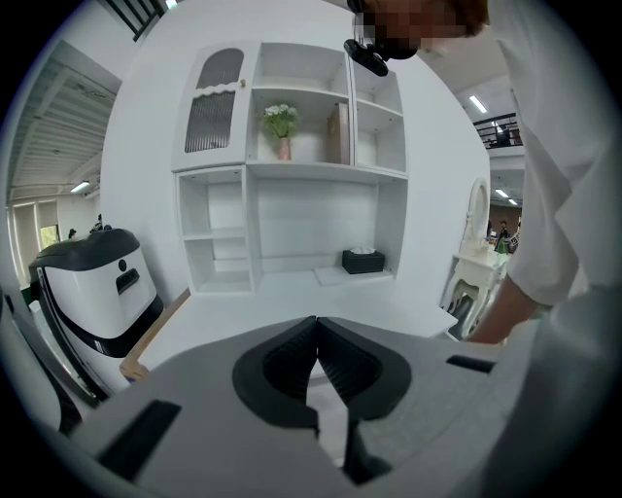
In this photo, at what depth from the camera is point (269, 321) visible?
0.427 metres

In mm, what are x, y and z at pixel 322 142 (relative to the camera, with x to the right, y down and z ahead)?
(47, -548, 675)

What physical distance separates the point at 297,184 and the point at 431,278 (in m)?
1.366

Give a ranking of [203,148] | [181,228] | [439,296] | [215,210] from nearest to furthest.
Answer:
[203,148] < [181,228] < [215,210] < [439,296]

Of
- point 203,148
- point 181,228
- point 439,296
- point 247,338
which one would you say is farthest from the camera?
point 439,296

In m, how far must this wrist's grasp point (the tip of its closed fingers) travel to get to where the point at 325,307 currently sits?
0.433

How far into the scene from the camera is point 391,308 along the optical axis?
0.485 metres

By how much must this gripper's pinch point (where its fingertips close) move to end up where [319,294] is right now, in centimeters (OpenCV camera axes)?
(1.7, 14.5, 48.3)

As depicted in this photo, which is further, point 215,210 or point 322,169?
point 215,210

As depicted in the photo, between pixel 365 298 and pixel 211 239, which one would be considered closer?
pixel 365 298

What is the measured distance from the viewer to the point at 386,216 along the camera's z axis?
76.1 centimetres

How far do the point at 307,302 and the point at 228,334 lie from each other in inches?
11.42

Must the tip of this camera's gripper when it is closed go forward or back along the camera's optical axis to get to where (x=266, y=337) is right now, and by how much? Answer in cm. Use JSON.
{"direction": "back", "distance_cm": 4.0}

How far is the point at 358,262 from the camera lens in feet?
2.403

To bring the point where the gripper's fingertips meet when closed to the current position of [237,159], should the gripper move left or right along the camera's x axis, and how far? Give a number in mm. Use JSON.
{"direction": "left", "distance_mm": 264}

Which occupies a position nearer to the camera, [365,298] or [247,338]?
[247,338]

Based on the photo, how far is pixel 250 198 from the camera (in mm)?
535

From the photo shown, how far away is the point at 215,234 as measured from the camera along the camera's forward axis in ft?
1.589

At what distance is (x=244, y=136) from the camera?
40.5cm

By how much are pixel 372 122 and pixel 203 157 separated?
0.787 m

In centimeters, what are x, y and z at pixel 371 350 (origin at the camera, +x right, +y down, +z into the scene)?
(2.7, 4.8, 5.7)

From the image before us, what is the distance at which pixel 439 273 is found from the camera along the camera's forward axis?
1.137 m

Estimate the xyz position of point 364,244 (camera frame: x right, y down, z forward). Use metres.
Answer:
(0.321, -0.013, 0.880)

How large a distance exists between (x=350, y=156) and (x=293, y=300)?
0.604 metres

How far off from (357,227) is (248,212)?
60.1cm

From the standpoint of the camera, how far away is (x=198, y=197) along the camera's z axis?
556mm

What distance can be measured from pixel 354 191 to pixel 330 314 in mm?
655
